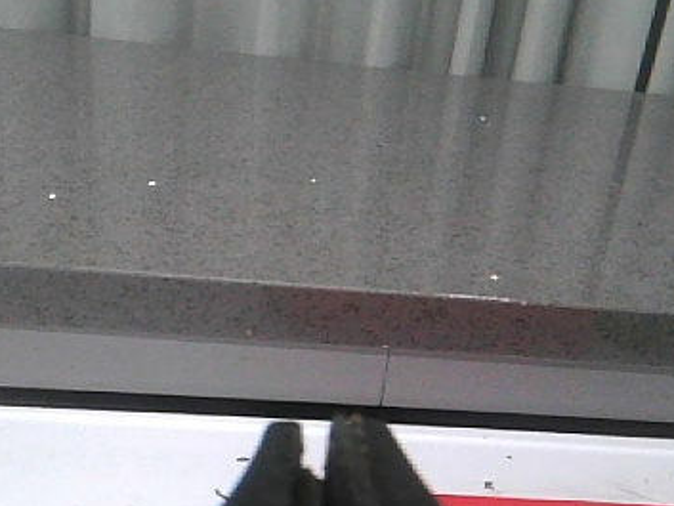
**Question:** Need depth of the surface at 14,377 from the camera. In mm, please.
**Answer:** 576

**Question:** If I'm looking through this camera, how far away is the surface at 268,205? In mm, please.
**Answer:** 680

**Question:** Report the depth value at the surface at 77,358. In mm, please.
**Answer:** 573

**Question:** Determine whether the surface at 63,480 is positioned at a distance of less than 400 millimeters from the camera. Yes or no?
**Answer:** No

**Question:** Determine whether the surface at 94,432 is located at a distance greater than 200 millimeters from the camera. Yes or no?
**Answer:** Yes

